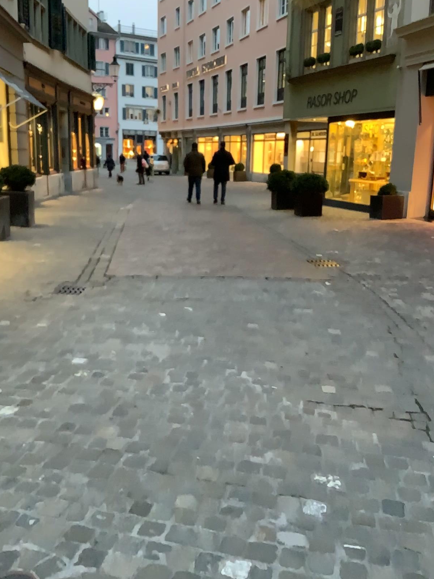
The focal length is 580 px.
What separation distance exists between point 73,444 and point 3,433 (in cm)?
37

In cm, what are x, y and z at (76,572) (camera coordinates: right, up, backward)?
(-44, -88, -184)

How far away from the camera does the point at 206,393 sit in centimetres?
321

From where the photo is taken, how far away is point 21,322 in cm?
443

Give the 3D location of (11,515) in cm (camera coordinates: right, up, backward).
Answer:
(-74, -81, -210)

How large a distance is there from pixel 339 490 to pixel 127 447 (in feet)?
3.04

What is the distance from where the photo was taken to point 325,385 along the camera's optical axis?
134 inches

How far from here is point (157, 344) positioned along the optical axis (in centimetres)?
396

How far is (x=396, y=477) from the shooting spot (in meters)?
2.46

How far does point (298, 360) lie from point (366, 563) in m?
1.89

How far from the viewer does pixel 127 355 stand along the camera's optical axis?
3740mm

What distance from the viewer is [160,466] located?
8.06 ft

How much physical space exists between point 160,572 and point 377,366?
2.28 metres

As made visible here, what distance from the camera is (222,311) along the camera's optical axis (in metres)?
4.78

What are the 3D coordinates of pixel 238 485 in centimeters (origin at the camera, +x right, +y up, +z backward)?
(9, -78, -234)

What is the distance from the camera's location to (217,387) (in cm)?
329
